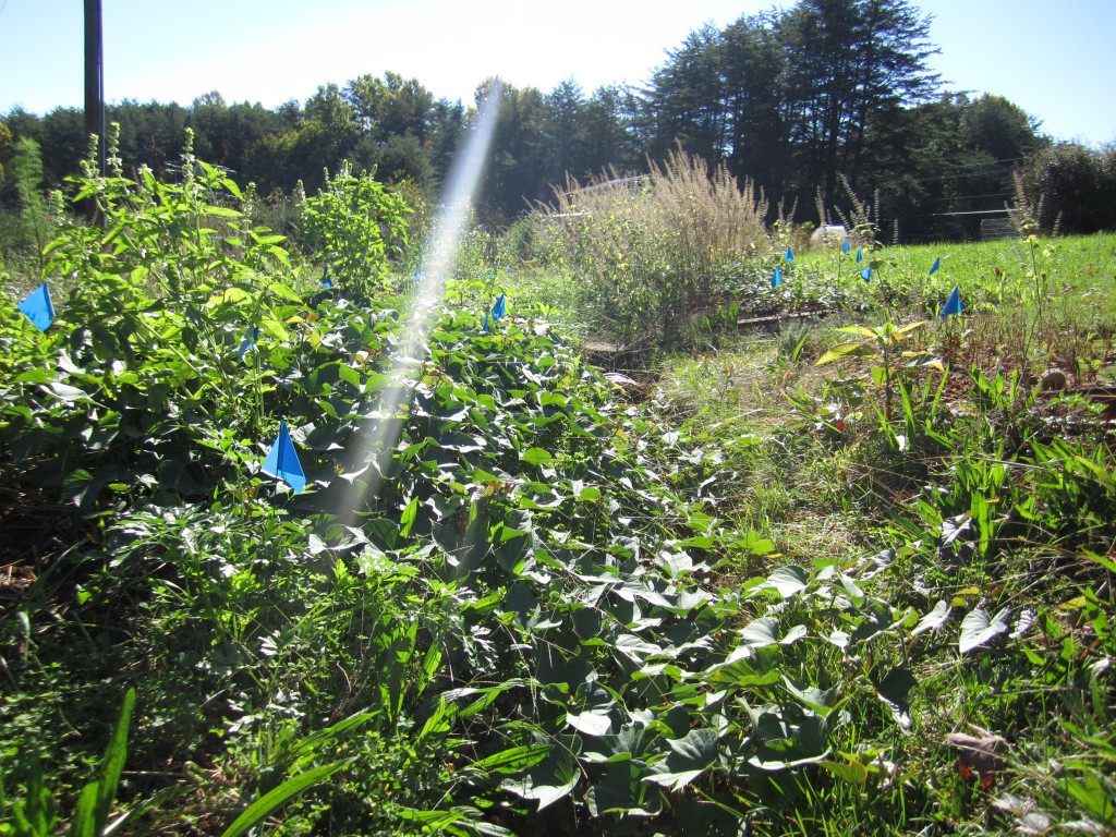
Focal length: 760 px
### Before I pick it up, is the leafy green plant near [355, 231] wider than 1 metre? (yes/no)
no

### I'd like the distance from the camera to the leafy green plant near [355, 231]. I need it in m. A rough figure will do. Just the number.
3.2

